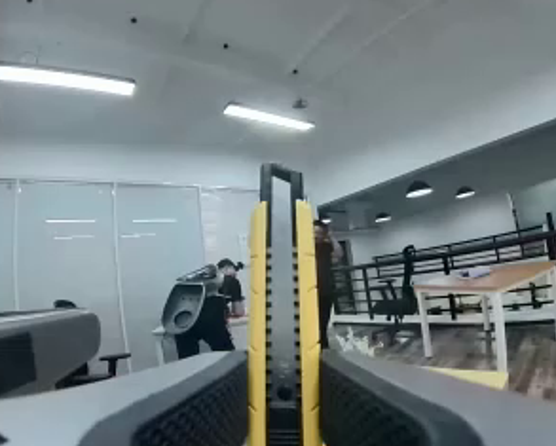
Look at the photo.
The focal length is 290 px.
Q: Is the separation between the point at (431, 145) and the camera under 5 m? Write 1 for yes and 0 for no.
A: 1
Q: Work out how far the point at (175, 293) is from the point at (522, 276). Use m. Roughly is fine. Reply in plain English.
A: roughly 2.7 m
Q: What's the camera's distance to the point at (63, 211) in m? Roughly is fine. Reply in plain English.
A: I'd estimate 2.6 m.
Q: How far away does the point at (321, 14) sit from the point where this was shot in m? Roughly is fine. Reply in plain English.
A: Roughly 2.6 m from the viewpoint.
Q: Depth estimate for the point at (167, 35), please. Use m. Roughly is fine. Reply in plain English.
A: 2.6 m.
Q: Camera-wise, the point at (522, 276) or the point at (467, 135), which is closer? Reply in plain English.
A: The point at (522, 276) is nearer the lens.
